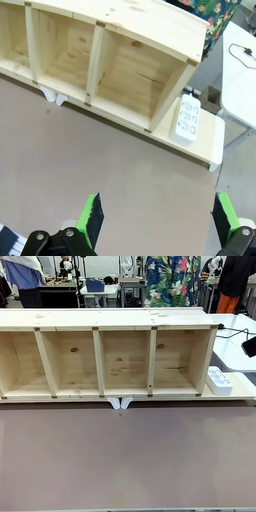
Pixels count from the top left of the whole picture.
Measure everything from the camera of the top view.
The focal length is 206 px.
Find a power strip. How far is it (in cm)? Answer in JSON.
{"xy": [187, 119], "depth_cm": 62.7}
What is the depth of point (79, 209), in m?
0.486
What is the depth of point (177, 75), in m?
0.446
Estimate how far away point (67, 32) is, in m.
0.559
